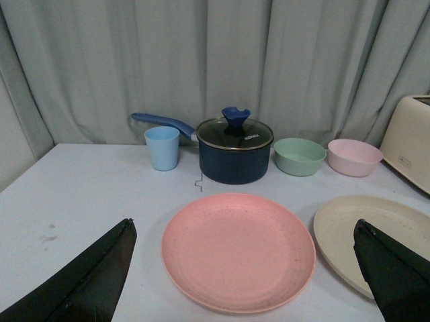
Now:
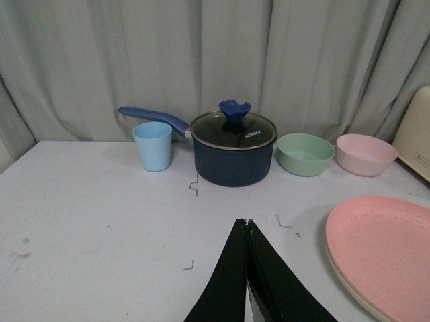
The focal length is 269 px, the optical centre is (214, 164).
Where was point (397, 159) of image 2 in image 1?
[383, 161]
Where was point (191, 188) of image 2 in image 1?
[196, 185]
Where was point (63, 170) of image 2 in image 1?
[80, 169]
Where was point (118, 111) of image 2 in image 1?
[131, 116]
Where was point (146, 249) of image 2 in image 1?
[157, 234]
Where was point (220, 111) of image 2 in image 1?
[222, 117]
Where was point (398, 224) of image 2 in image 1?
[379, 216]
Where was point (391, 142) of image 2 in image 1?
[378, 146]
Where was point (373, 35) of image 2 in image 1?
[358, 51]
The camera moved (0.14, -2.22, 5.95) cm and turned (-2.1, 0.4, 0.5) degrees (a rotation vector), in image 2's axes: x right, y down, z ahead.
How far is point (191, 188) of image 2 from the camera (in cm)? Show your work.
Match in image 1: (196, 185)
Lens distortion: small
Corrected for the turn = (196, 185) rotated by (2.1, -0.4, -0.5) degrees = (194, 175)
Shift in y = 175 - 188 = -13 px
Pixels from centre = 175 - 164 = 11 px
Depth = (focal length × move down - pixels from centre × move ahead) / shift = (269 × (-2.22) - 11 × 5.95) / (-13) = (-597.18 - 65.45) / (-13) = -662.63 / (-13) = 51.0 cm
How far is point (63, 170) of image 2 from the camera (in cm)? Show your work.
Match in image 1: (80, 169)
Lens distortion: small
Corrected for the turn = (80, 169) rotated by (2.1, -0.4, -0.5) degrees = (78, 160)
Shift in x = 78 - 63 = 15 px
Pixels from centre = 78 - 214 = -136 px
Depth = (focal length × move right - pixels from centre × move ahead) / shift = (269 × 0.14 - (-136) × 5.95) / 15 = (37.66 - (-809.2)) / 15 = 846.86 / 15 = 56.5 cm
